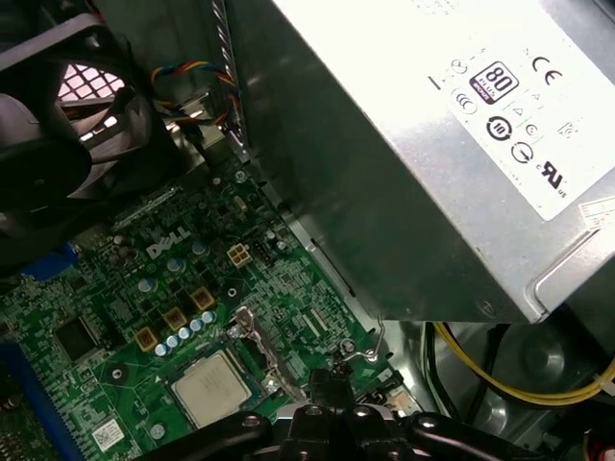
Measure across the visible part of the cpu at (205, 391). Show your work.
True span ≈ 3.4 cm
Opposite edges: (182, 404), (239, 374)
Apparent span = √((239 − 182)² + (404 − 374)²) = 64 px
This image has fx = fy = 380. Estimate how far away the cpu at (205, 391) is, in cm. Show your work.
Depth = focal length × true span / apparent span = 380 × 3.4 / 64 = 20.2 cm
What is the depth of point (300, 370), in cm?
21.4
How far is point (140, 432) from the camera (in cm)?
20.1
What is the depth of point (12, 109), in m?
0.12
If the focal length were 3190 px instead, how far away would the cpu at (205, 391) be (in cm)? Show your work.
Depth = focal length × true span / apparent span = 3190 × 3.4 / 64 = 169.5 cm
